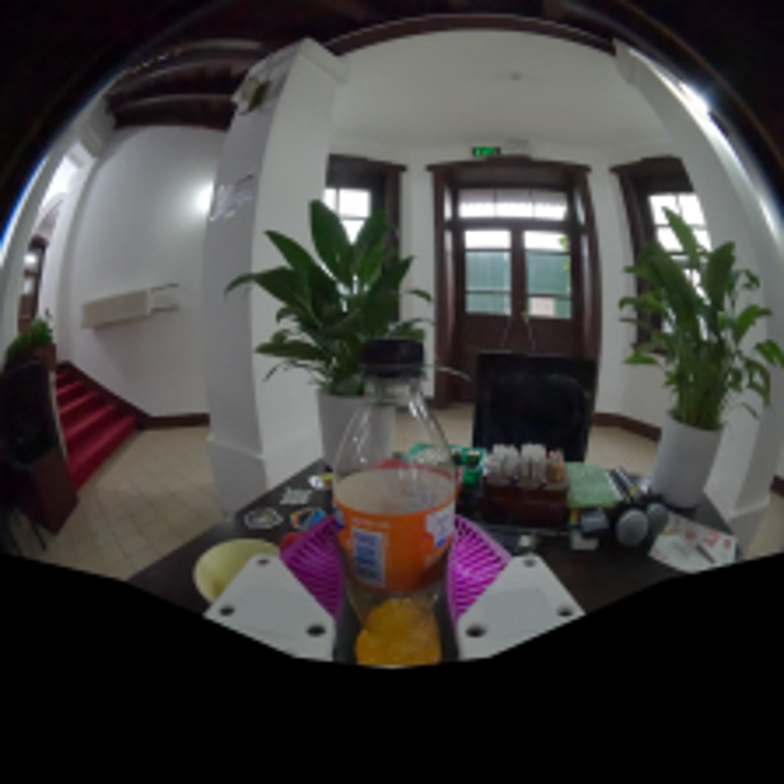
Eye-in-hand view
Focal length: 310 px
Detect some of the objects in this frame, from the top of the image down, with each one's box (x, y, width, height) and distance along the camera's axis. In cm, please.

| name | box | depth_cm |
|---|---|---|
| green potted plant | [228, 200, 202, 266] | 57.4 |
| black monitor | [472, 350, 123, 112] | 93.1 |
| green book | [567, 462, 53, 46] | 43.4 |
| brown wooden box | [480, 483, 90, 45] | 41.9 |
| yellow bowl | [192, 539, 88, 63] | 23.6 |

